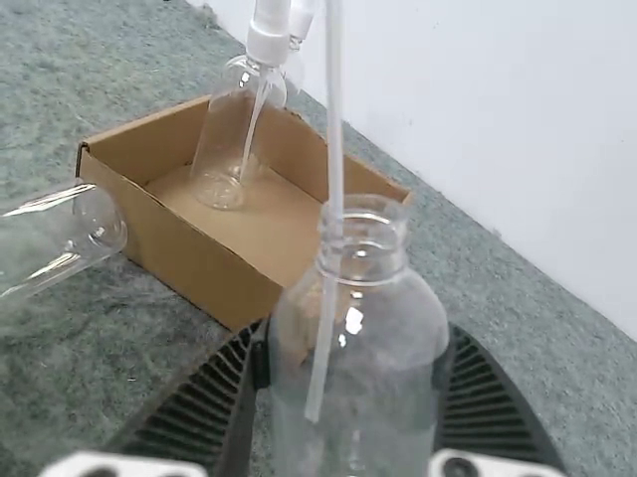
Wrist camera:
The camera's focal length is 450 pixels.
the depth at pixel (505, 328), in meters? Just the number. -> 0.353
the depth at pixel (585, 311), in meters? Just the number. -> 0.426
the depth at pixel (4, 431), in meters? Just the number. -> 0.172
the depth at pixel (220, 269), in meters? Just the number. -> 0.221
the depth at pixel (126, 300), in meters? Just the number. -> 0.232
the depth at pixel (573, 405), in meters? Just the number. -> 0.323
